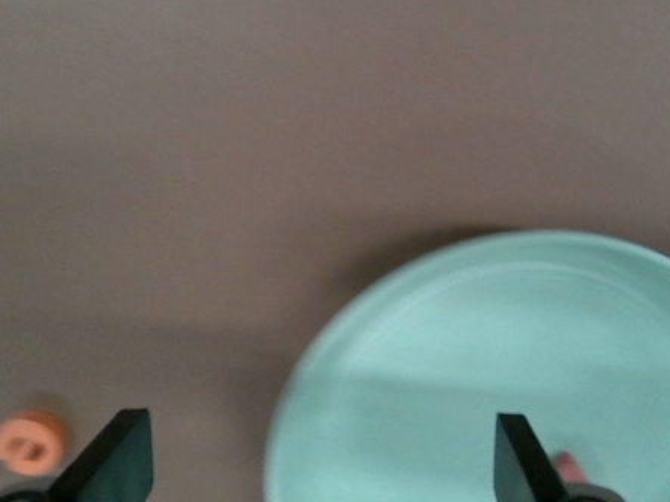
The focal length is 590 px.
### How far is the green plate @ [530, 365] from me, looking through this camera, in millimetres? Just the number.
229

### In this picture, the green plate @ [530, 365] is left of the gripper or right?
right

